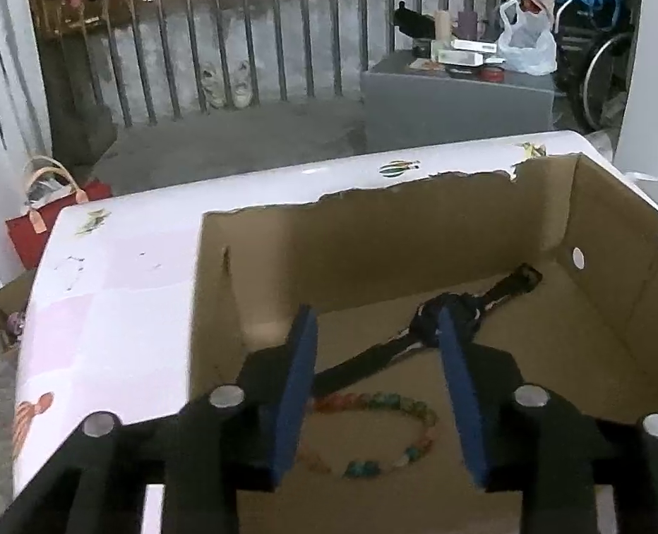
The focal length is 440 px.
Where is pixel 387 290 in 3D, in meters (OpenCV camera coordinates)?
(0.048, 0.020, 0.354)

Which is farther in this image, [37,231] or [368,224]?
[37,231]

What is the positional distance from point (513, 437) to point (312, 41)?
231.5cm

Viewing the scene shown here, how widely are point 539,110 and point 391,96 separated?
1.398 feet

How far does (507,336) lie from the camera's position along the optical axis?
31.5cm

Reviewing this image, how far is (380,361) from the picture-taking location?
31.0 centimetres

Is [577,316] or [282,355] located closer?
[282,355]

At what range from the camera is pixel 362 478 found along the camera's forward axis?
0.805 ft

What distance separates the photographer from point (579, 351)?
29.2cm

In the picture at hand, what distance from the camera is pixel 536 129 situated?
1.05 m

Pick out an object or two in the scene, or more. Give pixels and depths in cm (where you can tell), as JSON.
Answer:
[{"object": "box", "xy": [646, 324], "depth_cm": 25.9}, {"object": "bead bracelet", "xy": [378, 430]}]

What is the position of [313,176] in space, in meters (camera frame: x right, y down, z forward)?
(-0.021, -0.113, 0.537)

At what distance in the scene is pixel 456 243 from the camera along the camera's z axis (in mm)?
336

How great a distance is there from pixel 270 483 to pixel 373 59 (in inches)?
93.53

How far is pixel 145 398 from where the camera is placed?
30.3cm

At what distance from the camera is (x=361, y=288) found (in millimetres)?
347

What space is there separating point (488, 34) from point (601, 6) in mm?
575

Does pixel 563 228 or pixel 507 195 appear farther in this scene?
pixel 563 228
